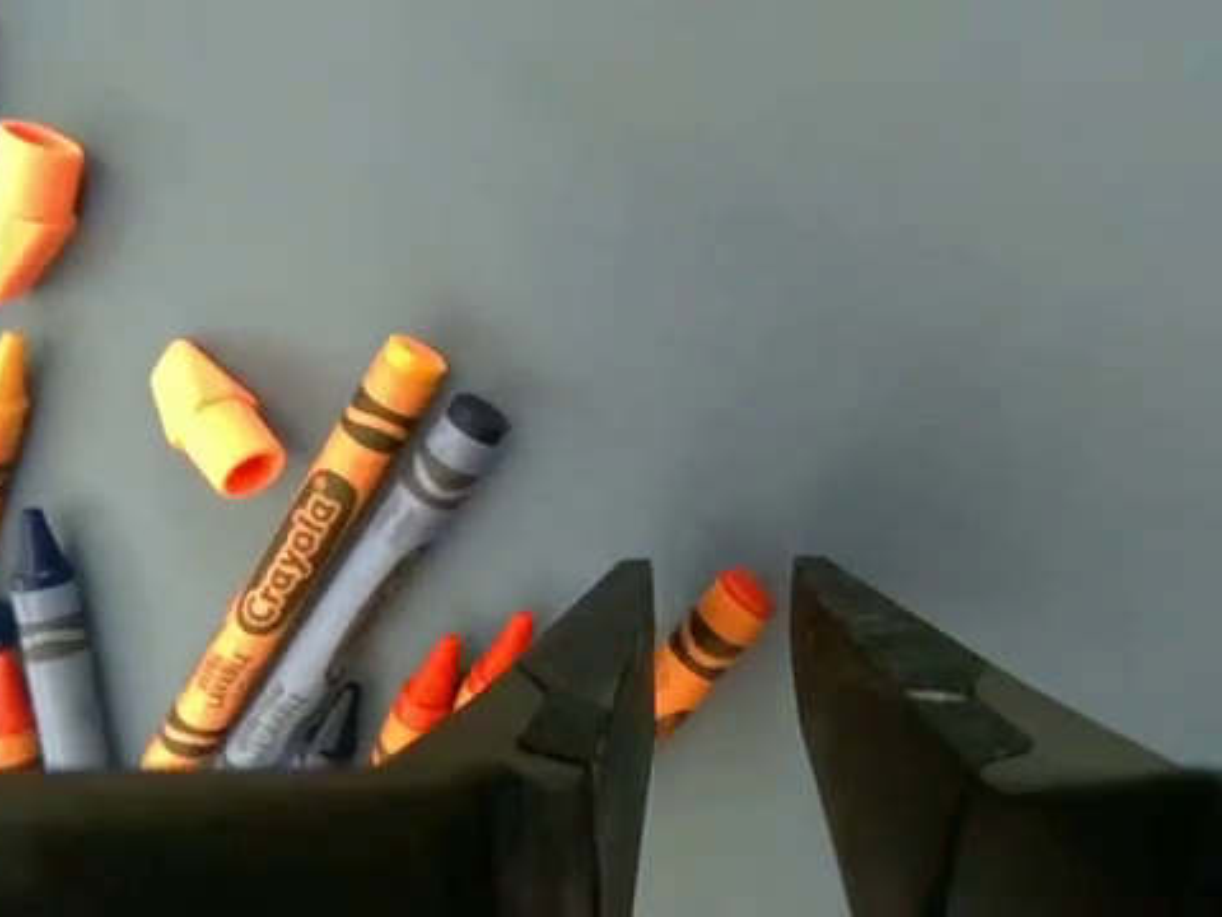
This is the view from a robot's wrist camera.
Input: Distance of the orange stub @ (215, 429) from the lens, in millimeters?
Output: 112 millimeters
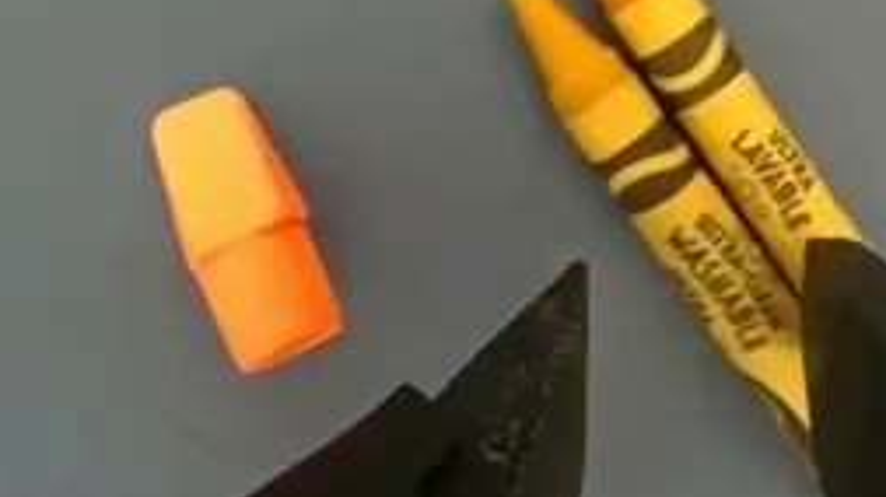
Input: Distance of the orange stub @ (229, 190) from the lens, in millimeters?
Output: 102 millimeters
